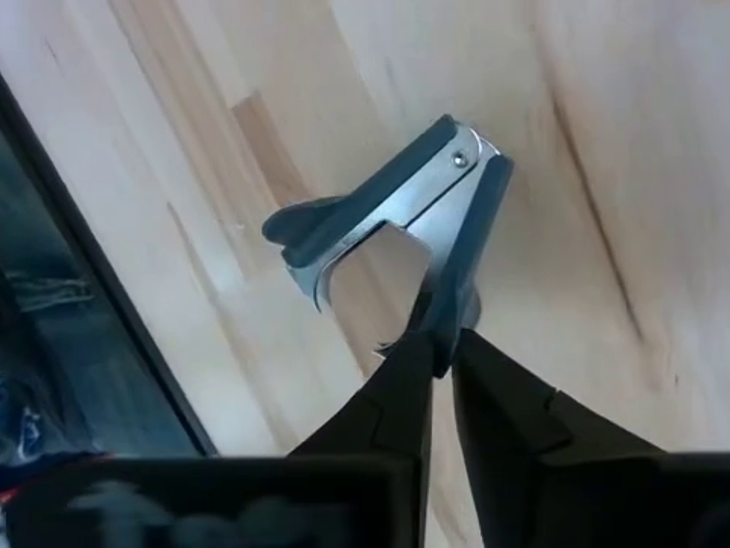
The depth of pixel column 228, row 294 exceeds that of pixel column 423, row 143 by 65 mm.
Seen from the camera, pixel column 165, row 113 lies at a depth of 158 mm.
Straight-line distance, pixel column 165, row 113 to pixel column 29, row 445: 624 mm.
